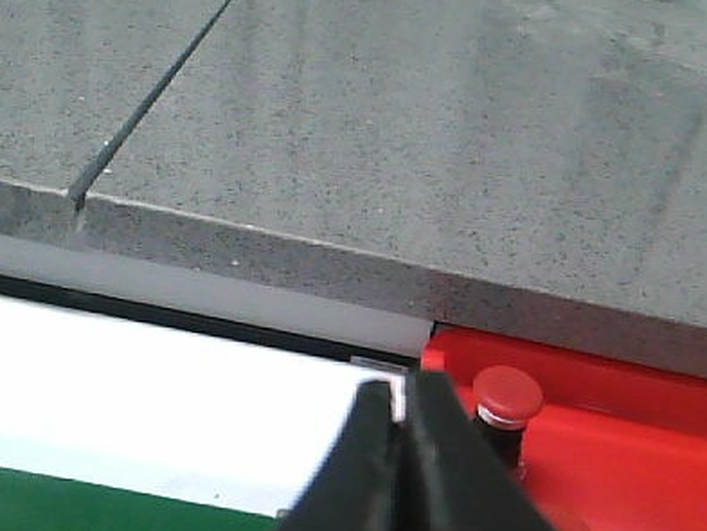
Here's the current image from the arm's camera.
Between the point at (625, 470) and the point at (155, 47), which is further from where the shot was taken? The more distant is the point at (155, 47).
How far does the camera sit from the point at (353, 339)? 58.2 cm or so.
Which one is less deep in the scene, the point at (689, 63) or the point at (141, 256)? It looks like the point at (141, 256) is nearer.
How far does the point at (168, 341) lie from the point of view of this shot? 57.4 cm from the camera.
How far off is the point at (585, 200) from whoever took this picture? Roughly 62.3 cm from the viewpoint.
